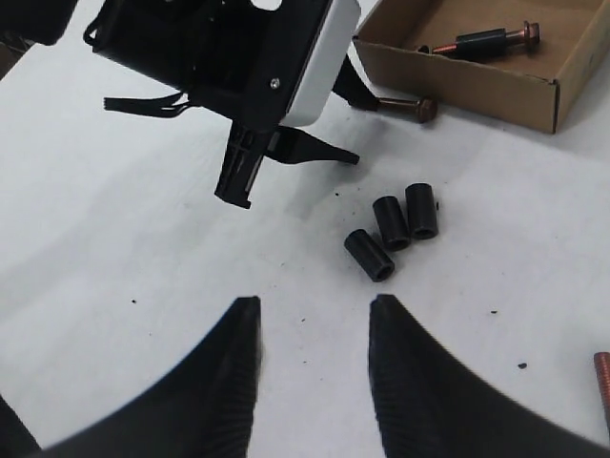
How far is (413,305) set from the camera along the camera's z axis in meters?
0.289

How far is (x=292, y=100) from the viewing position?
0.675ft

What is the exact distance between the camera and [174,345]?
0.339 m

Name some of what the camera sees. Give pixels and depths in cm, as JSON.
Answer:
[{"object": "black sleeve", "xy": [481, 40], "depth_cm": 34.3}]

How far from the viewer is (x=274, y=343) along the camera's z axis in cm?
31.2

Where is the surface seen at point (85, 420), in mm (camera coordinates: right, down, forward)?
(-161, 151, 336)

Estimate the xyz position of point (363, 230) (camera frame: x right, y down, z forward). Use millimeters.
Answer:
(37, 15, 315)

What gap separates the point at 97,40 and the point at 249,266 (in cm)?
18.7

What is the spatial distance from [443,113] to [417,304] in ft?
0.483

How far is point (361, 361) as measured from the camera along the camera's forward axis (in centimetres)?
10.5

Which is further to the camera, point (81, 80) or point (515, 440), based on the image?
point (81, 80)

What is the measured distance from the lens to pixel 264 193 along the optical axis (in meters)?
0.376

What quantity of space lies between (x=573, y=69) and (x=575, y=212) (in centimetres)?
8.5

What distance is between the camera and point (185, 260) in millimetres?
373

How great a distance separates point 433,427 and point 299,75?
0.164 m

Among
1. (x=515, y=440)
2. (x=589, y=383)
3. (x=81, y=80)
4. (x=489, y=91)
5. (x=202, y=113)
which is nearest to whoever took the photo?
(x=515, y=440)

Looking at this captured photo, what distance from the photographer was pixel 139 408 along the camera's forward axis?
0.230 ft

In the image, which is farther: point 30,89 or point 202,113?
point 30,89
